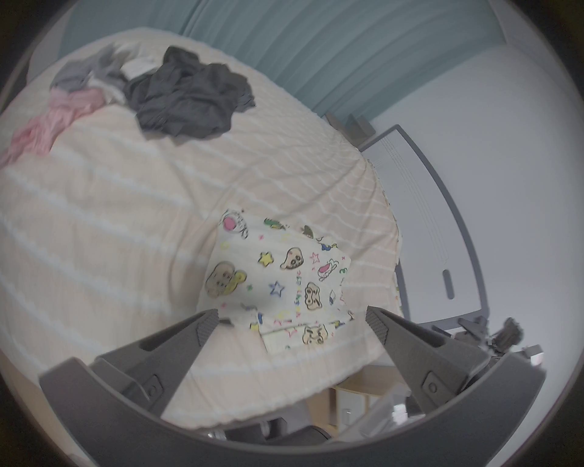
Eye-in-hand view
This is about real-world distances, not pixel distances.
| Euclidean the spot at (197, 341)–the spot at (317, 265) | 24.8 centimetres |
| Euclidean the spot at (164, 275)–the spot at (240, 178) | 23.2 centimetres |
| Euclidean the spot at (363, 285)–the spot at (318, 259) | 29.2 centimetres |
| sensor-to-spot at (363, 285) distance | 48.2 centimetres |
| estimated depth of the spot at (240, 178) | 31.5 centimetres |
| the spot at (197, 341) camera distance | 6.9 centimetres |
| depth to the spot at (276, 119) | 54.5 centimetres |
